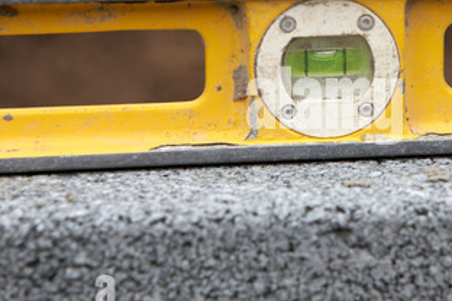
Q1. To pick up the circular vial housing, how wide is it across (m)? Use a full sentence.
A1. The width of the circular vial housing is 0.046 meters.

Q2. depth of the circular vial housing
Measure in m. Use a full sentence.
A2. Looking through the camera, the circular vial housing is about 0.311 meters away.

